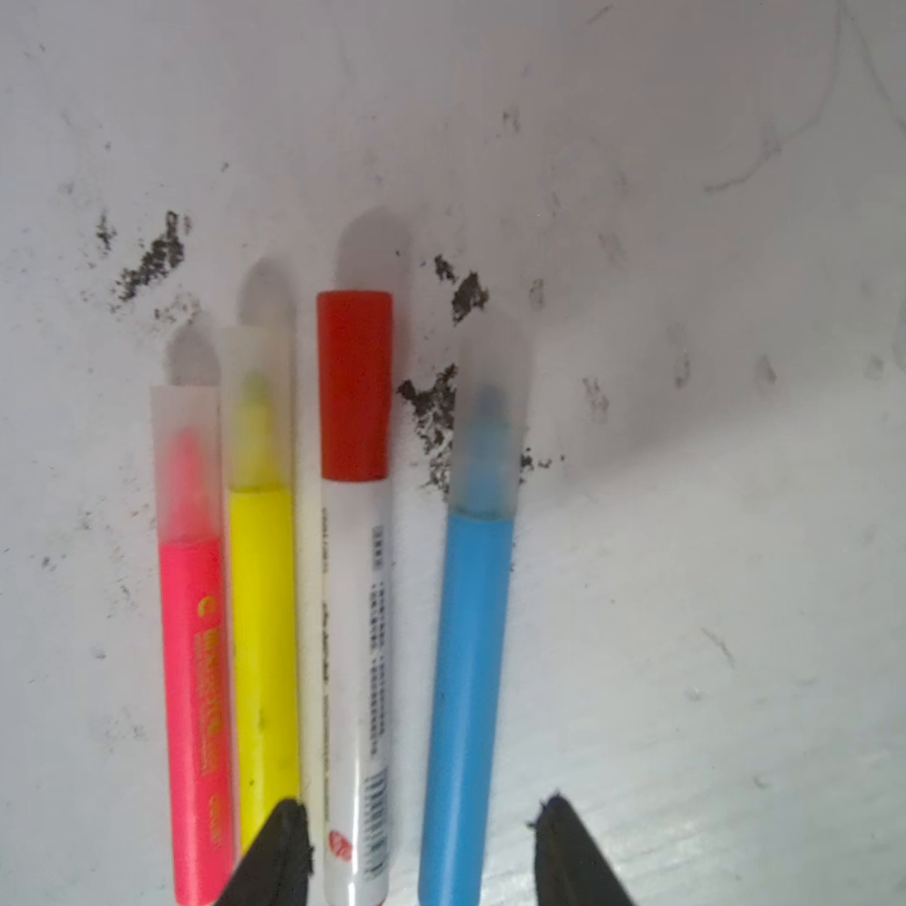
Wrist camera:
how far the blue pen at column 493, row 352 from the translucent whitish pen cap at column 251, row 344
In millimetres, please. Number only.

56

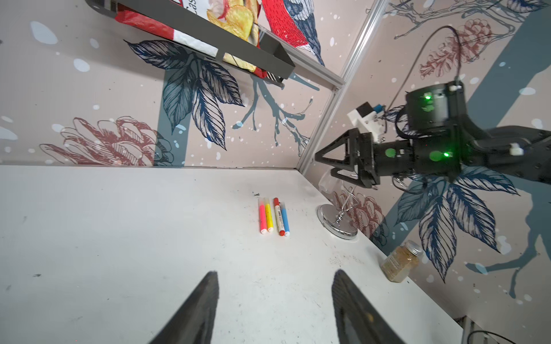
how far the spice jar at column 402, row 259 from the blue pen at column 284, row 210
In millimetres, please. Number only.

348

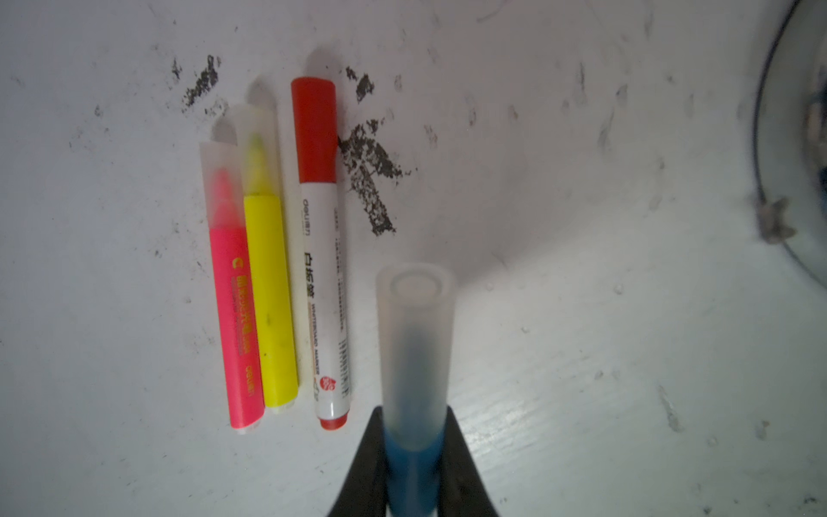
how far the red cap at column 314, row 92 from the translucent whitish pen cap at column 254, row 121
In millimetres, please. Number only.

33

